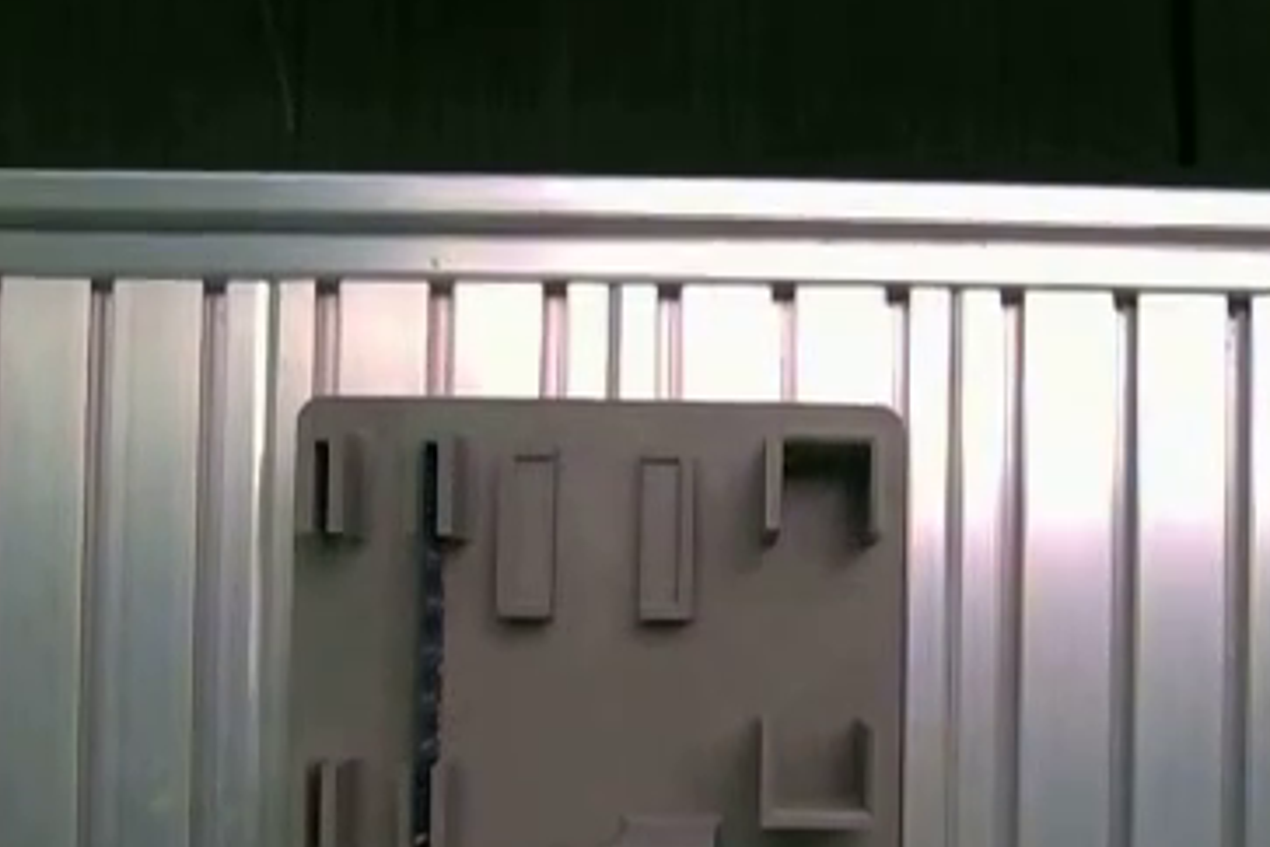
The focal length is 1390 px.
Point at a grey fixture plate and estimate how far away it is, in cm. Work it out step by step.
Pixel: (593, 687)
Edges: (288, 721), (900, 721)
Size in the image = 900 - 288 = 612 px
True size ≈ 20.6 cm
Depth = focal length * true size / size in the image = 1390 * 20.6 / 612 = 46.8 cm
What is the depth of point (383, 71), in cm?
125.5
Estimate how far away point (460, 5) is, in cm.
125.5
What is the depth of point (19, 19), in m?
1.258
